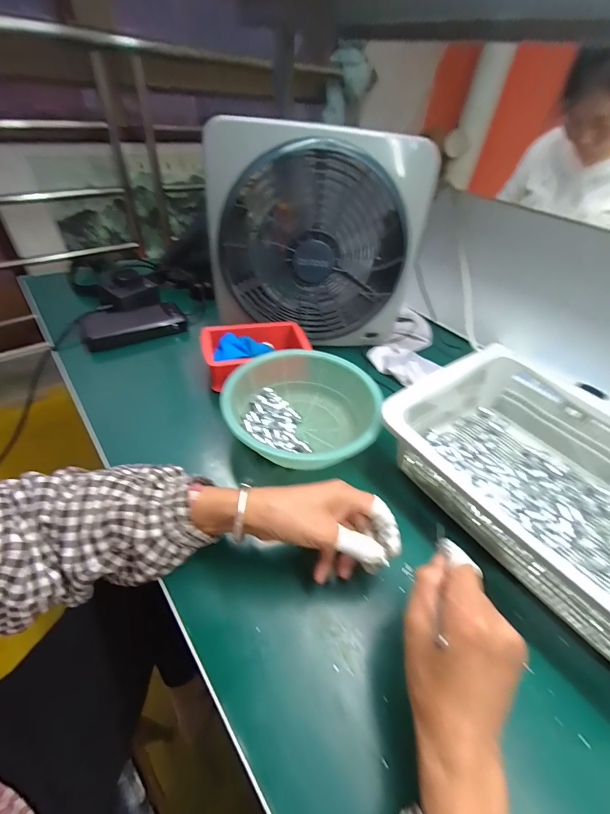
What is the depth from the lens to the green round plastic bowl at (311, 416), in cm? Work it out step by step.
Edge pixels: (219, 405), (382, 405)
Actual size across the view ≈ 20.4 cm
Size in the image = 382 − 219 = 163 px
Focal length ≈ 340 px
Depth = focal length × actual size / size in the image = 340 × 20.4 / 163 = 42.6 cm
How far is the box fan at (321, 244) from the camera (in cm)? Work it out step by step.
Edge pixels: (204, 176), (439, 176)
Actual size across the view ≈ 34.7 cm
Size in the image = 439 − 204 = 235 px
Depth = focal length × actual size / size in the image = 340 × 34.7 / 235 = 50.2 cm
